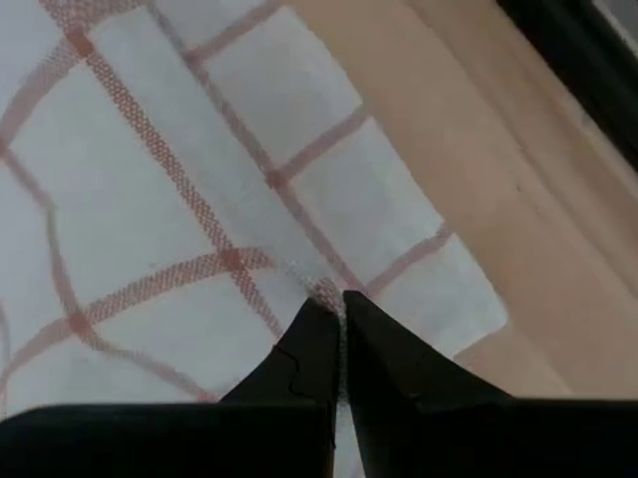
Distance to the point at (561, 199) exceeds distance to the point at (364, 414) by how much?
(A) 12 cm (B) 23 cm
A
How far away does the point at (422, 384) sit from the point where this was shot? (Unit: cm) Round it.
6 cm
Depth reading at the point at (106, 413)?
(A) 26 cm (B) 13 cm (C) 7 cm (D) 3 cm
D
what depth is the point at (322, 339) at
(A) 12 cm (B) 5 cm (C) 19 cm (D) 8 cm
D
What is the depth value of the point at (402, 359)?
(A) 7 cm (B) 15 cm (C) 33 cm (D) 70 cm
A
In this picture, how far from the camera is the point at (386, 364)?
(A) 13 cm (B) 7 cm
B
